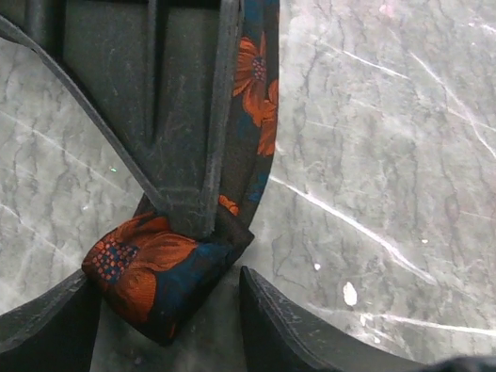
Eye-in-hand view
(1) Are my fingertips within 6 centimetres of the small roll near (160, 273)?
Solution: yep
